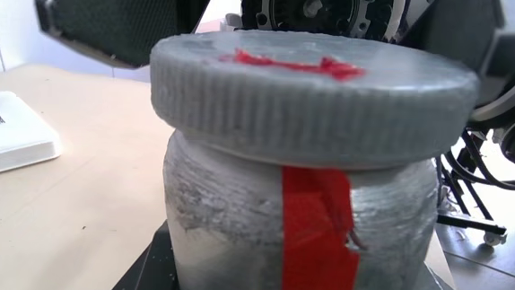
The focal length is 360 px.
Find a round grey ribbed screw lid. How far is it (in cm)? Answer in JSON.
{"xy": [314, 94], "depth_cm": 4.9}
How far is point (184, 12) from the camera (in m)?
0.097
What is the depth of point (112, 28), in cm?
7.8
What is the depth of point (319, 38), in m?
0.074
